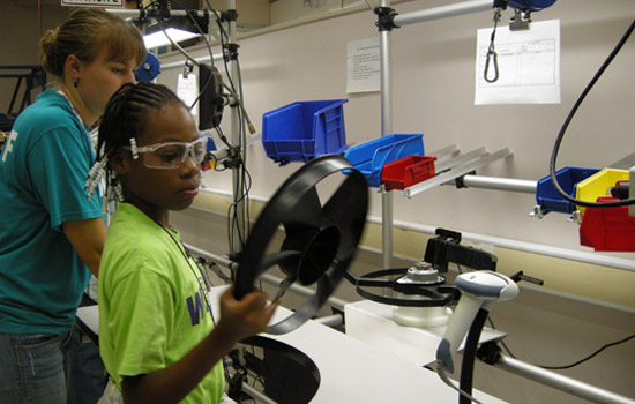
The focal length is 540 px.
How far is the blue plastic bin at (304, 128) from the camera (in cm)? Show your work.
Endpoints: (261, 132), (345, 132)
Actual size ≈ 30.6 cm
Apparent size = 345 − 261 = 84 px
Distance from the camera = focal length × actual size ÷ apparent size = 540 × 30.6 ÷ 84 = 196.7 cm
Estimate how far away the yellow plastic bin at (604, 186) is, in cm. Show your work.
Endpoints: (577, 199), (628, 169)
Actual size ≈ 10.8 cm
Apparent size = √((628 − 577)² + (199 − 169)²) = 59 px
Distance from the camera = focal length × actual size ÷ apparent size = 540 × 10.8 ÷ 59 = 98.8 cm
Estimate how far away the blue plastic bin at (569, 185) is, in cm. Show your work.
Endpoints: (542, 213), (600, 169)
Actual size ≈ 15.6 cm
Apparent size = √((600 − 542)² + (213 − 169)²) = 73 px
Distance from the camera = focal length × actual size ÷ apparent size = 540 × 15.6 ÷ 73 = 115.4 cm
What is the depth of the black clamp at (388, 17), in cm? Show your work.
Endpoints: (386, 6), (386, 31)
Actual size ≈ 8.0 cm
Apparent size = 31 − 6 = 25 px
Distance from the camera = focal length × actual size ÷ apparent size = 540 × 8.0 ÷ 25 = 172.8 cm
